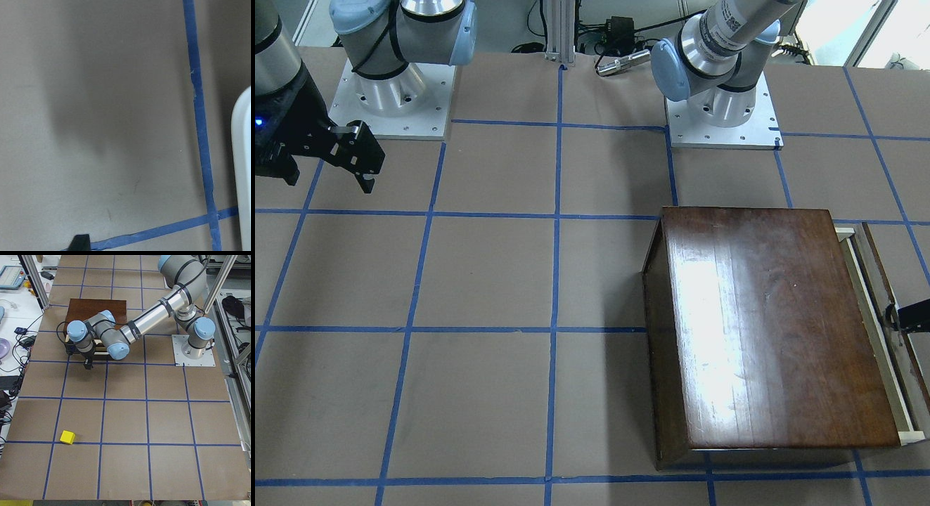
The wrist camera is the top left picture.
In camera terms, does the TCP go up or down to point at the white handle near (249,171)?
up
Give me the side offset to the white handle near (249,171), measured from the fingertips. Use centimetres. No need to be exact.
4 centimeters right
